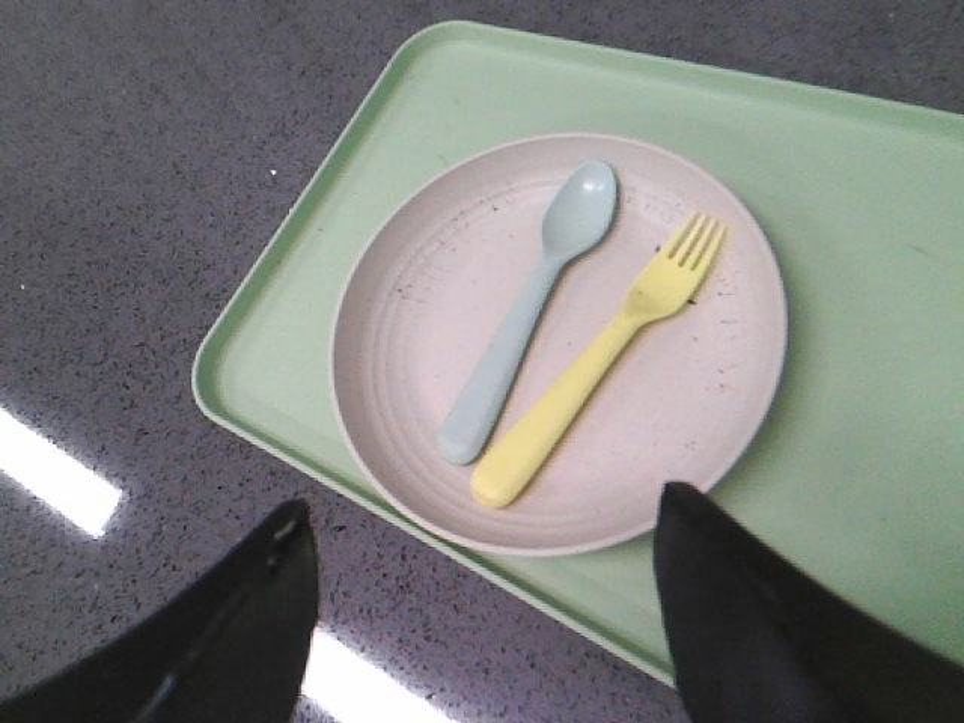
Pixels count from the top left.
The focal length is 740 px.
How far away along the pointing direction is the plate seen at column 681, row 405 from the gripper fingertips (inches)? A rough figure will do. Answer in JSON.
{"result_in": 7}
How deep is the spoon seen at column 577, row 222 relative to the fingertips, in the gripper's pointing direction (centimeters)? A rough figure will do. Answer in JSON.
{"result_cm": 25}
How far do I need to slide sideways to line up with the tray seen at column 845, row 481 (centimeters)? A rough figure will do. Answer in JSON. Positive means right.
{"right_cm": 14}
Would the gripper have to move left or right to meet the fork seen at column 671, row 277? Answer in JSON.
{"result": "right"}
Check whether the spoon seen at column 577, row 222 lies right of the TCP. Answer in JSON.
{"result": true}
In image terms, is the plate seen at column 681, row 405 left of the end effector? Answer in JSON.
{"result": false}
